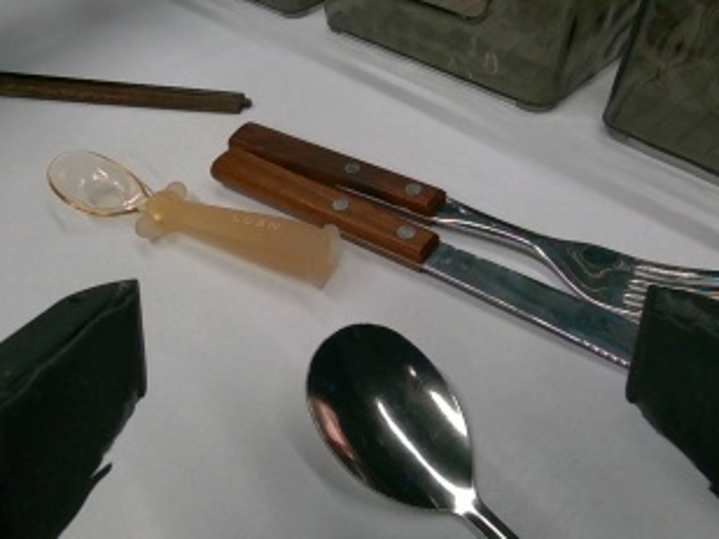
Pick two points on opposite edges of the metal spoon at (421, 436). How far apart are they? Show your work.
True size ≈ 3.1 cm
Edge pixels: (366, 484), (458, 405)
Size in pixels = √((458 - 366)² + (484 - 405)²) = 121 px
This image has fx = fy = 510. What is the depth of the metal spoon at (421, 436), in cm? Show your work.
Distance = focal length × true size / size in pixels = 510 × 3.1 / 121 = 13.1 cm
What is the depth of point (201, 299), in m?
0.173
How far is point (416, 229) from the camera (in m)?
0.170
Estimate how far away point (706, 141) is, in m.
0.176
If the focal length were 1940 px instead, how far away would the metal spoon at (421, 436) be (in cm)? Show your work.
Distance = focal length × true size / size in pixels = 1940 × 3.1 / 121 = 49.7 cm
